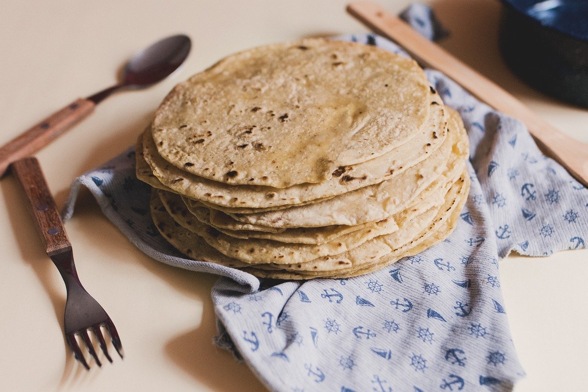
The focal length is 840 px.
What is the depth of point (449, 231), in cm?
50.8
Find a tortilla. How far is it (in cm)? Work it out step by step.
Position in the image: (291, 113)
Edge pixels: (155, 134), (427, 90)
Apparent size = sqrt((427 - 155)**2 + (134 - 90)**2) = 276 px
Physical size ~ 17.0 cm
Distance = focal length * physical size / apparent size = 840 * 17.0 / 276 = 51.7 cm
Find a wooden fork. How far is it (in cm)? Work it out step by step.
Position in the image: (64, 262)
Edge pixels: (23, 159), (101, 364)
Apparent size = sqrt((101 - 23)**2 + (364 - 159)**2) = 219 px
Physical size ~ 12.9 cm
Distance = focal length * physical size / apparent size = 840 * 12.9 / 219 = 49.5 cm
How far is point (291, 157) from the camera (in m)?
0.481
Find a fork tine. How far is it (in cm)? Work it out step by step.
Position in the image: (102, 341)
Edge pixels: (95, 325), (110, 362)
Apparent size = sqrt((110 - 95)**2 + (362 - 325)**2) = 40 px
Physical size ~ 2.2 cm
Distance = focal length * physical size / apparent size = 840 * 2.2 / 40 = 46.2 cm
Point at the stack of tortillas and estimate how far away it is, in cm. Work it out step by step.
Position in the image: (306, 161)
Edge pixels: (137, 166), (466, 156)
Apparent size = sqrt((466 - 137)**2 + (166 - 156)**2) = 329 px
Physical size ~ 19.3 cm
Distance = focal length * physical size / apparent size = 840 * 19.3 / 329 = 49.3 cm
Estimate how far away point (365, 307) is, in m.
0.477
